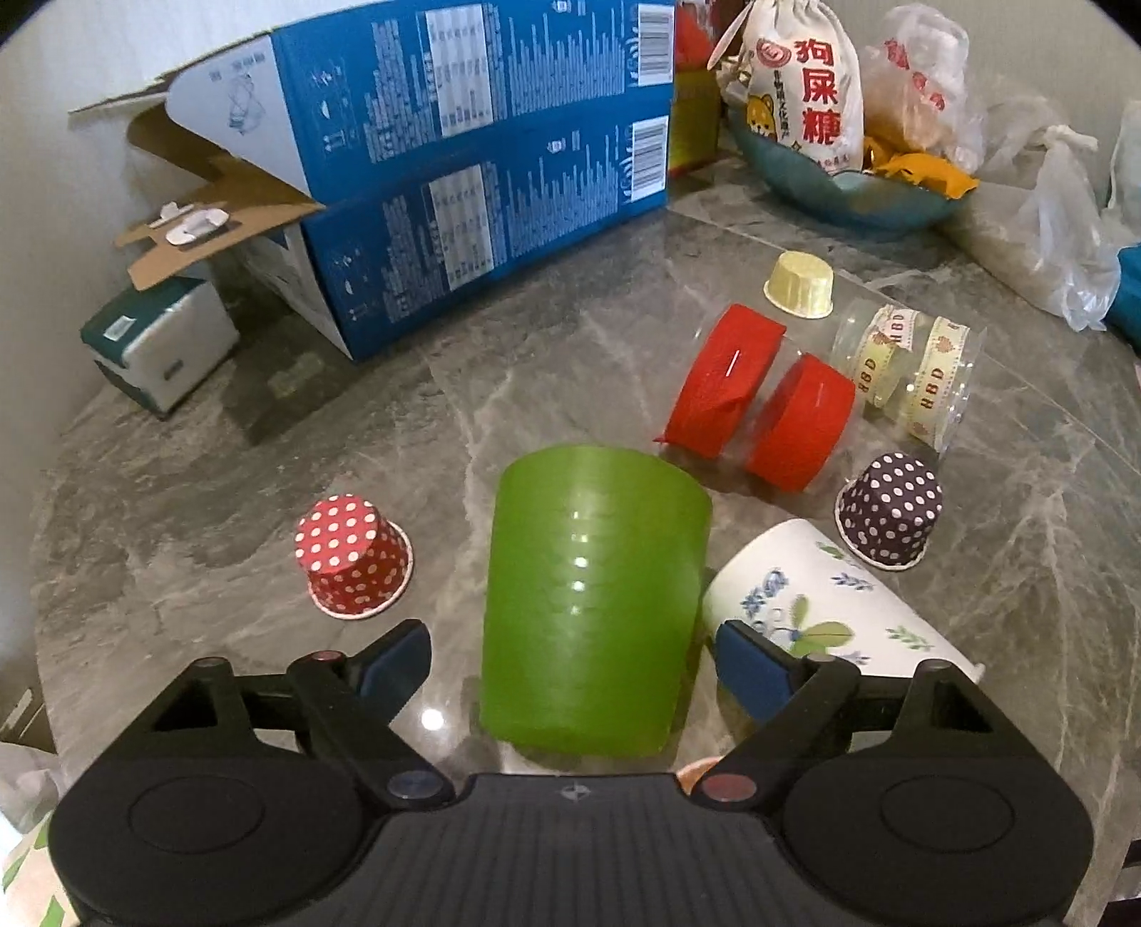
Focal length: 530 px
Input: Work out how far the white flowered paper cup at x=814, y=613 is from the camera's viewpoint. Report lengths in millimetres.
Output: Roughly 137 mm from the viewpoint.
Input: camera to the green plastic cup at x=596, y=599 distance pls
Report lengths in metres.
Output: That's 0.141 m.
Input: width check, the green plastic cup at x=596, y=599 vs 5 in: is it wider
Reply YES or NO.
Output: NO
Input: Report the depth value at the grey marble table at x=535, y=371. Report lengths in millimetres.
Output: About 287 mm from the camera.
